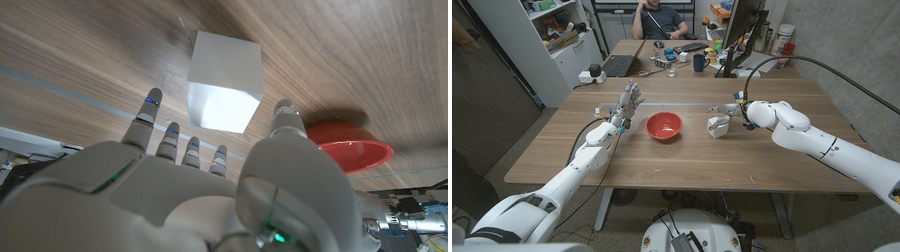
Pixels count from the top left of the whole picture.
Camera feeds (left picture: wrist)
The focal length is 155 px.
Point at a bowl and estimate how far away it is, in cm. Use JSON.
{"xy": [350, 151], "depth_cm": 29.6}
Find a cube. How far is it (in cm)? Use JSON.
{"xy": [224, 81], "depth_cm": 12.8}
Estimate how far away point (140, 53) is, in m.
0.183
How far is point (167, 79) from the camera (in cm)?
21.3
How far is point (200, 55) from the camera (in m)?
0.139
